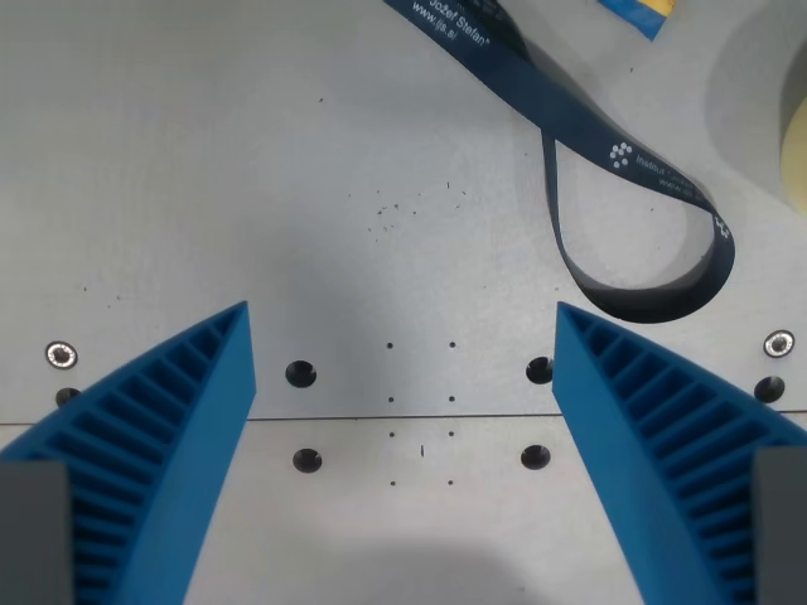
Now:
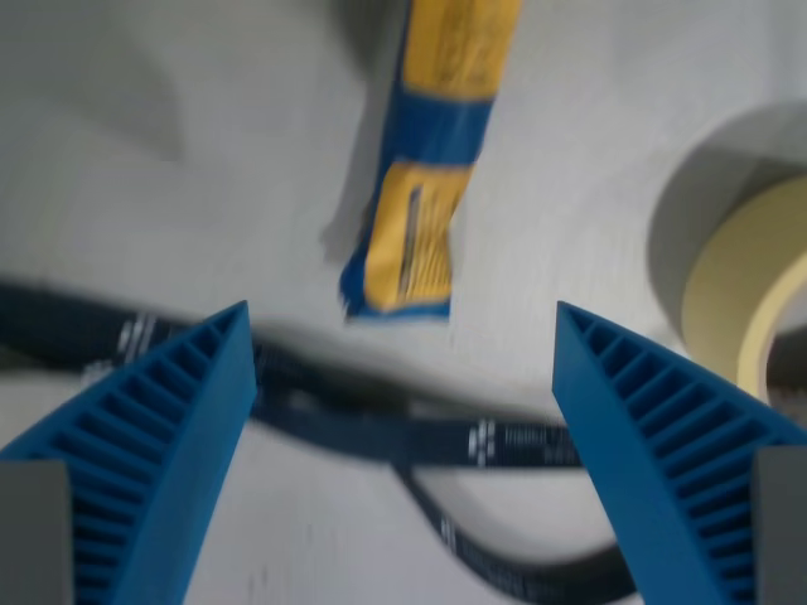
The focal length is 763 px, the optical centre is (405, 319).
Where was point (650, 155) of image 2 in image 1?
out of view
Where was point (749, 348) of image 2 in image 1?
out of view
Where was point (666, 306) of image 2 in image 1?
[783, 111]
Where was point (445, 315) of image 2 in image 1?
[653, 33]
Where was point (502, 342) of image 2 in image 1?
[664, 88]
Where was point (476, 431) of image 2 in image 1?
[618, 146]
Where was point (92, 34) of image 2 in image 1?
out of view
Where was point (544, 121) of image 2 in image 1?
out of view
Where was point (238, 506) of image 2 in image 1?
[407, 141]
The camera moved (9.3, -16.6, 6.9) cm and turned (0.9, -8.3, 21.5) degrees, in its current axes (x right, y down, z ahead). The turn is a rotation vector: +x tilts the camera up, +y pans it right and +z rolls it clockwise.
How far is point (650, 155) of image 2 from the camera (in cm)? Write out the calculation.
Same point in image 1: out of view, so can't triangulate
Estimated depth: about 26.8 cm
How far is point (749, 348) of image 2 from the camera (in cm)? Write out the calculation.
Same point in image 1: out of view, so can't triangulate
Estimated depth: about 24.4 cm
